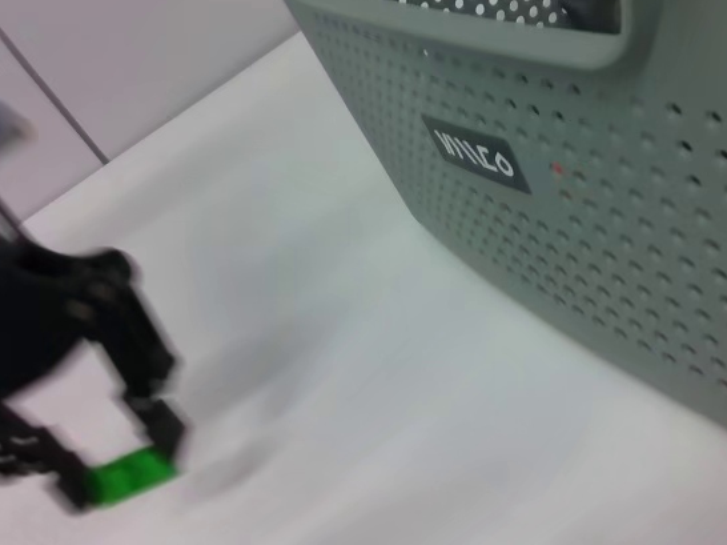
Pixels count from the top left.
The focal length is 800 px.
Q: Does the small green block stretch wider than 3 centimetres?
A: No
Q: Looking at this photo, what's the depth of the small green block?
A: 31.4 centimetres
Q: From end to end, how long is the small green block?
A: 3.2 centimetres
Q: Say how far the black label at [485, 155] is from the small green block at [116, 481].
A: 19.1 centimetres
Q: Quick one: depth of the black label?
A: 26.7 centimetres
